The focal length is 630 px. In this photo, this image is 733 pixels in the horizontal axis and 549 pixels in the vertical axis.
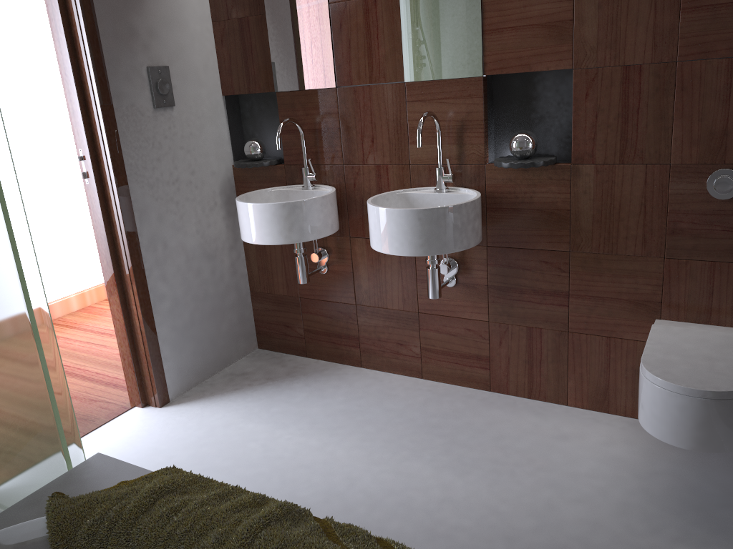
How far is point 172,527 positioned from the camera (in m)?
1.21

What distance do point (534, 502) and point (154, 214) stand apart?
6.01 feet

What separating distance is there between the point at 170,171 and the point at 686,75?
1974mm

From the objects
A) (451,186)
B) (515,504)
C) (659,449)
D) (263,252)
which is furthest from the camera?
(263,252)

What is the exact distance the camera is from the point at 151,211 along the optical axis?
2632mm

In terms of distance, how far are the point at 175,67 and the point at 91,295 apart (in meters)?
2.10

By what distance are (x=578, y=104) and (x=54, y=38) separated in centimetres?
192

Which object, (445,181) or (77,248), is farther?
(77,248)

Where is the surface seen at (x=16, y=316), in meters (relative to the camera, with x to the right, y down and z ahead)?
(-0.78, 0.09, 1.41)

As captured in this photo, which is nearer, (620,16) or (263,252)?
(620,16)

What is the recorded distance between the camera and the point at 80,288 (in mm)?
4159

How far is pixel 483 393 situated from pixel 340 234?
923mm

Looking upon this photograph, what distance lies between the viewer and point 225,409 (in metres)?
2.70

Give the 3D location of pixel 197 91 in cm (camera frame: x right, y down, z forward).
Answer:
(-74, -81, 279)

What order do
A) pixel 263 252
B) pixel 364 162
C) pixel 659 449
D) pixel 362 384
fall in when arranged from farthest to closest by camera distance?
pixel 263 252
pixel 362 384
pixel 364 162
pixel 659 449

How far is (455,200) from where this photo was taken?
94.4 inches

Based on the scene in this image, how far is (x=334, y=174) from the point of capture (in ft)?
8.98

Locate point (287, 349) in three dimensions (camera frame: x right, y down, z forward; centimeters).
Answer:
(-40, 38, 319)

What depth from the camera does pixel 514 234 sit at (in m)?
2.41

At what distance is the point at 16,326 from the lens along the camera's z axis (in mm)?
1409

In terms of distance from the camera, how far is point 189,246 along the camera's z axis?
2.83 m

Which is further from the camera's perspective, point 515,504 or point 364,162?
point 364,162

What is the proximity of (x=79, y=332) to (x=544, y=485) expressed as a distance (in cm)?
283
